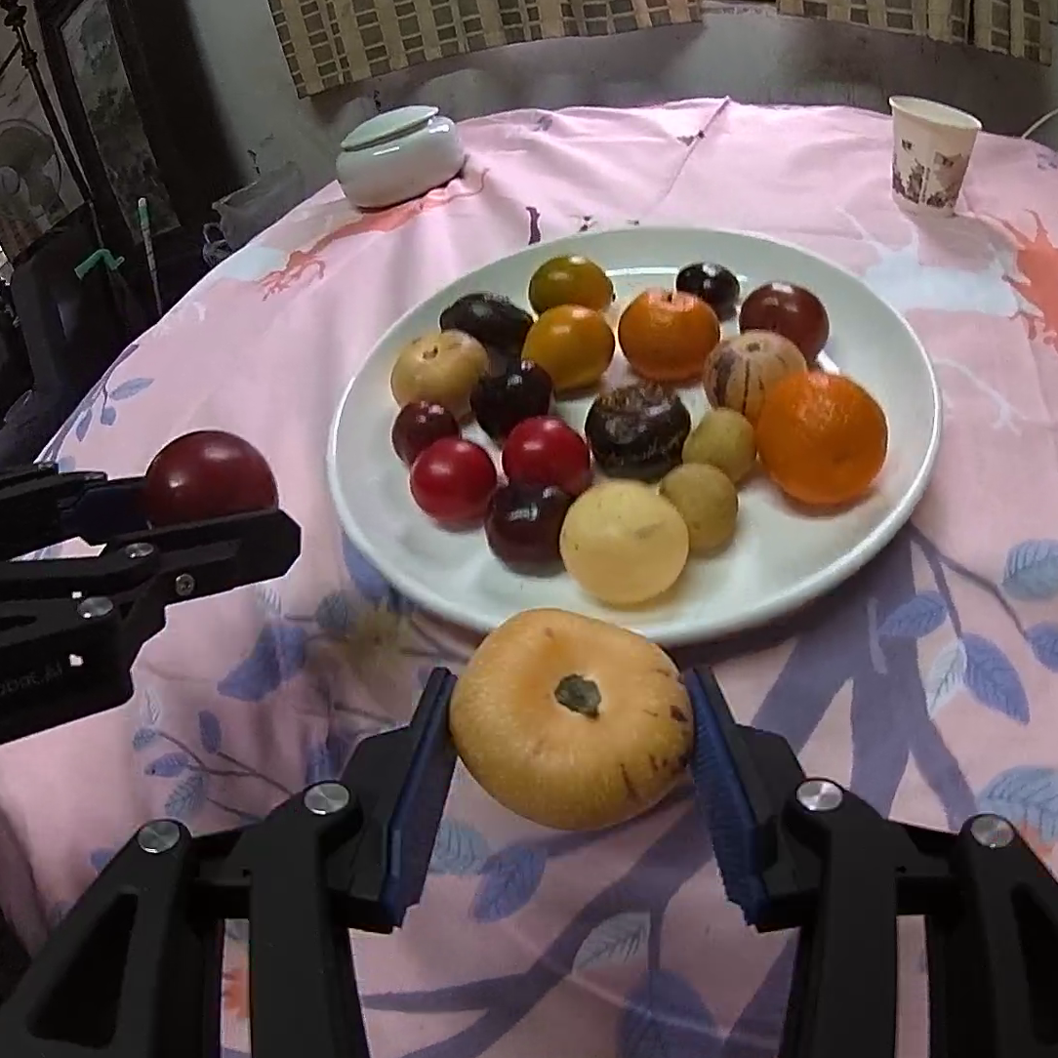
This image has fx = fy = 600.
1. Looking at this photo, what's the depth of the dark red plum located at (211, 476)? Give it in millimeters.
133 mm
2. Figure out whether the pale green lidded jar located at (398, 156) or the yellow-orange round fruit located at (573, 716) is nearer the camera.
The yellow-orange round fruit
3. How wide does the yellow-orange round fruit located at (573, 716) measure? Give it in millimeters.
45 mm
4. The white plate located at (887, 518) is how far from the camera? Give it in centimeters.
16.7 cm
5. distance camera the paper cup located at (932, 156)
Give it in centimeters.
31.0 cm
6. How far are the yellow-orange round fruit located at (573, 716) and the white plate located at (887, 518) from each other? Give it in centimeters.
12.2 cm
